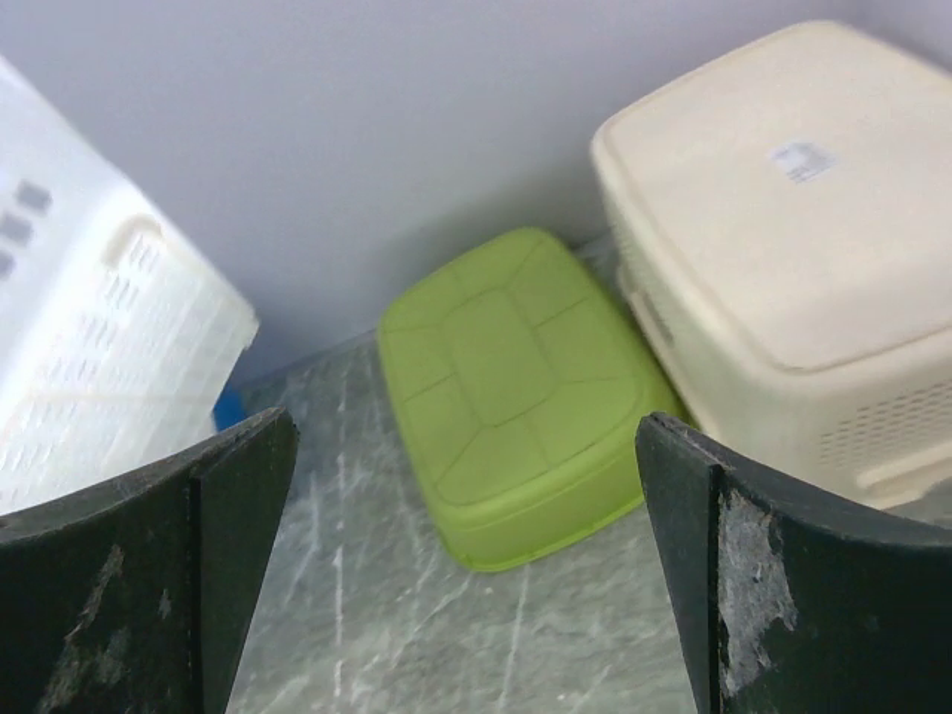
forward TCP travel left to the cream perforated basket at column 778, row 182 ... 11 in
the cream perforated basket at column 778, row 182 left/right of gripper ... Right
